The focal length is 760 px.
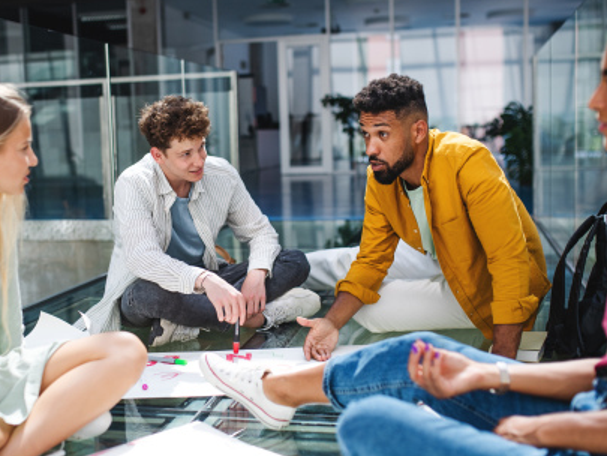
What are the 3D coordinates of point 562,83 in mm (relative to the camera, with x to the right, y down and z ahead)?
(2001, -1119, 6094)

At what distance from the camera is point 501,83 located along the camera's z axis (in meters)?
13.0

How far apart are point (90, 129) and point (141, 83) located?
2.00ft

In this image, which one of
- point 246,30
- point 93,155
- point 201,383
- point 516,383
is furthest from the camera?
point 246,30

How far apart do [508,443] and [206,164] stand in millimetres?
2402

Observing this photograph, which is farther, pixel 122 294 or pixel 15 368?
pixel 122 294

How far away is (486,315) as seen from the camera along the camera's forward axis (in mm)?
3135

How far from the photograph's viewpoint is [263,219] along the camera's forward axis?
3.67 m

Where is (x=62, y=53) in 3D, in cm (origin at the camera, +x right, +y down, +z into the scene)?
(-175, -127, 543)

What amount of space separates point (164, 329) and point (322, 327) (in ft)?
2.80

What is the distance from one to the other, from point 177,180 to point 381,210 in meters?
0.92

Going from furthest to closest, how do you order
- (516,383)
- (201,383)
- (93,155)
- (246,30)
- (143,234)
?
(246,30)
(93,155)
(143,234)
(201,383)
(516,383)

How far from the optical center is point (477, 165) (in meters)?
2.87

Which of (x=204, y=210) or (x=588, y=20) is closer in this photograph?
(x=204, y=210)

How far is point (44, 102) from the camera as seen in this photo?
563 centimetres

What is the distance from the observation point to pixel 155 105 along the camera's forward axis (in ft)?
10.4

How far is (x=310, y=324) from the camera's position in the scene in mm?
2704

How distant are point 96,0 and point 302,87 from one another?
3.90 meters

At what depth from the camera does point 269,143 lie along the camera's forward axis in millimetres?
14807

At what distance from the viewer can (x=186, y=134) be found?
312cm

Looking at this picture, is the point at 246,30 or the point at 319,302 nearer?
the point at 319,302

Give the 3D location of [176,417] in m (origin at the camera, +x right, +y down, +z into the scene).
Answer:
(-0.40, 0.59, 2.35)

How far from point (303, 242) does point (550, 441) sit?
4.87 metres
